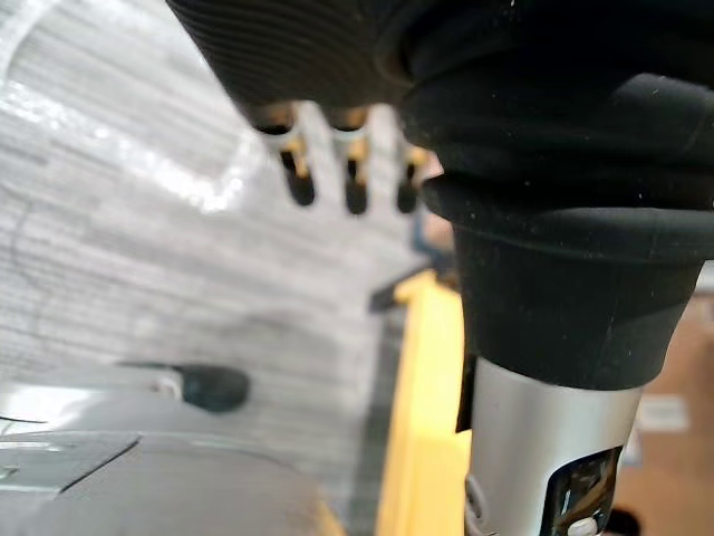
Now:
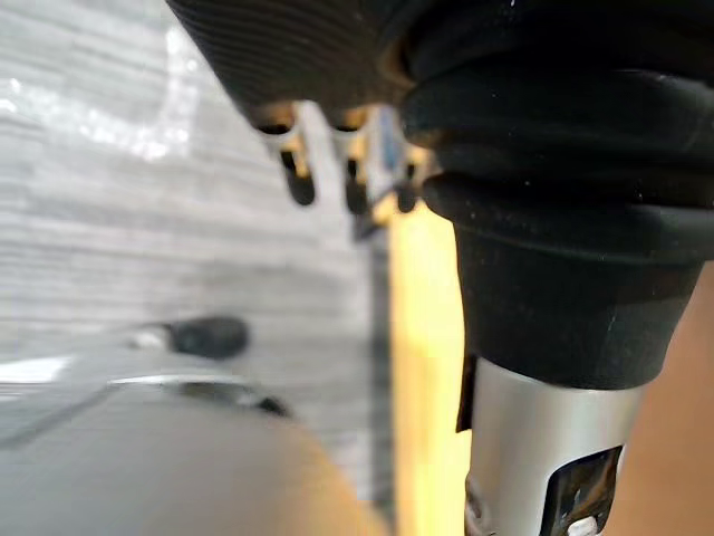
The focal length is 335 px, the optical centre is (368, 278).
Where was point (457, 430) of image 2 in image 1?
on the gripper
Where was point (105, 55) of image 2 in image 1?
[189, 117]
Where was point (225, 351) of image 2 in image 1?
[226, 405]
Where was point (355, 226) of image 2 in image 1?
[373, 298]
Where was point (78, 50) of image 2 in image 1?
[167, 110]
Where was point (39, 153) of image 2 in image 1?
[109, 189]
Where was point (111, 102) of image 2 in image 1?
[183, 156]
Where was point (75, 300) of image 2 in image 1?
[100, 328]
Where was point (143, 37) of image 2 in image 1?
[224, 108]
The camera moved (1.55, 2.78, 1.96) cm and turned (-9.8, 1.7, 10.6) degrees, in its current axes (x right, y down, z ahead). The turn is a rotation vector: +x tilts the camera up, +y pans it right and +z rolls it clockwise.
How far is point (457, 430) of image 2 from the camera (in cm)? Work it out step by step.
Same point in image 1: it moves with the camera, so can't triangulate
Depth ≈ 8.1 cm
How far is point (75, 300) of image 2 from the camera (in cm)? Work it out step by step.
Same point in image 1: (100, 328)
Lens distortion: small
With the camera's turn undone = (100, 328) rotated by (9.8, -1.7, -10.6) degrees = (99, 320)
Shift in x = 99 − 75 = 24 px
Pixels from centre = 99 − 368 = -269 px
Depth = (focal length × move right − pixels from centre × move ahead) / shift = (335 × 1.55 − (-269) × 1.96) / 24 = (519.25 − (-527.24)) / 24 = 1046.49 / 24 = 43.6 cm
